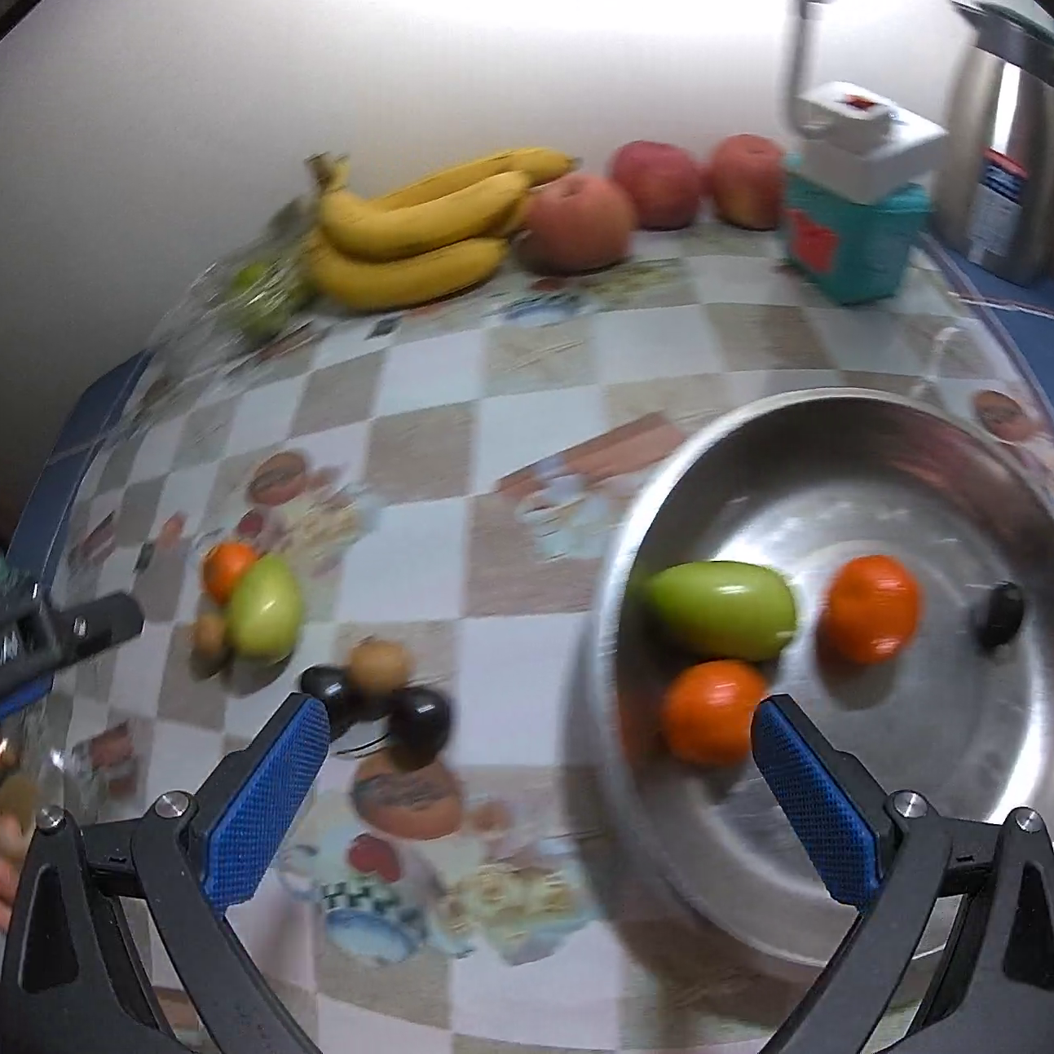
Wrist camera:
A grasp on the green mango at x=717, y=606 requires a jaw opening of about 3.3 cm.
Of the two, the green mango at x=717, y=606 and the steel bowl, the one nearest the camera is the green mango.
